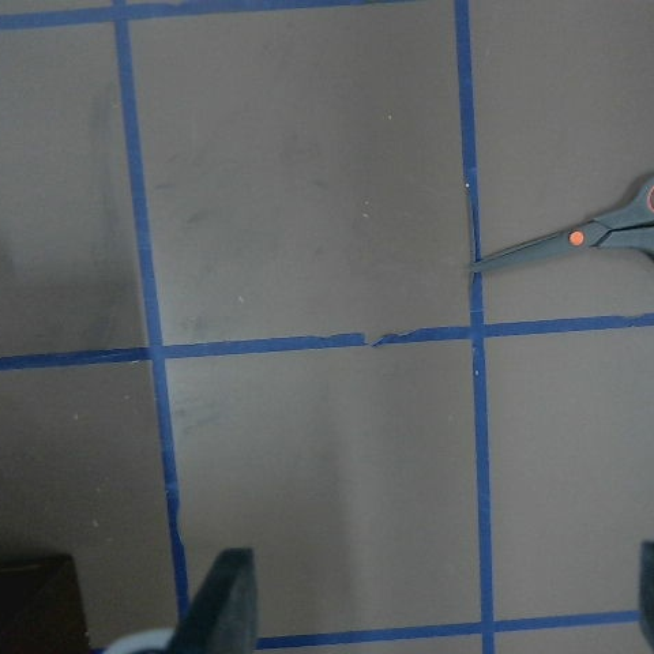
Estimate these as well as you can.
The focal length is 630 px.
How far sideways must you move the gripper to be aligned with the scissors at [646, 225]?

right: 6.6 inches

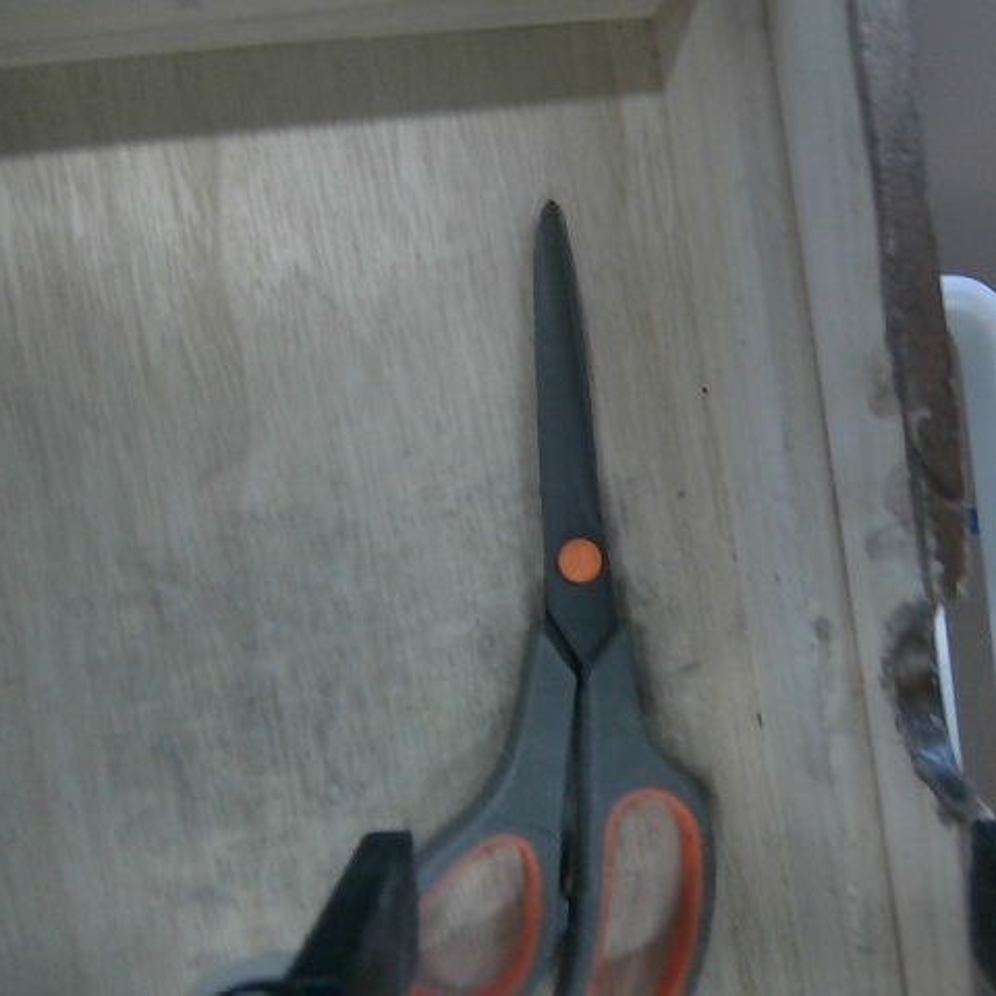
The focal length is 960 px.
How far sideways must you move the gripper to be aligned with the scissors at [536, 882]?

left: 1.2 inches

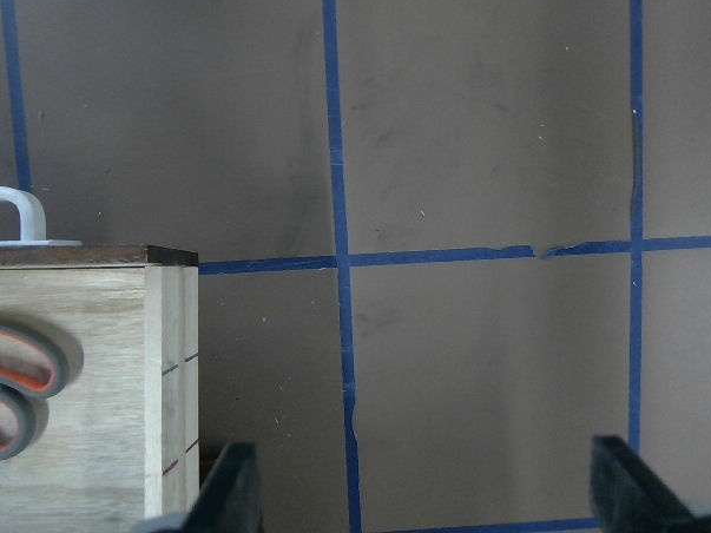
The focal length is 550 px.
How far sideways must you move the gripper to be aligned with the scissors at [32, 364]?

left: 8.7 inches

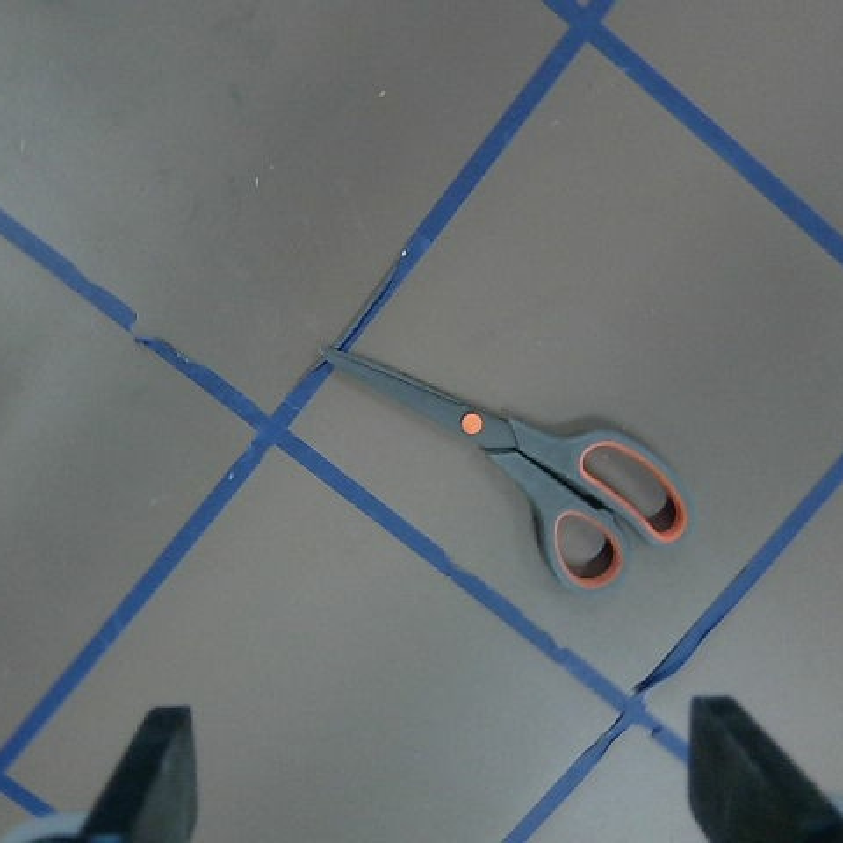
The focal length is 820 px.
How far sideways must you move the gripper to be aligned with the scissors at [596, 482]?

right: 3.7 inches

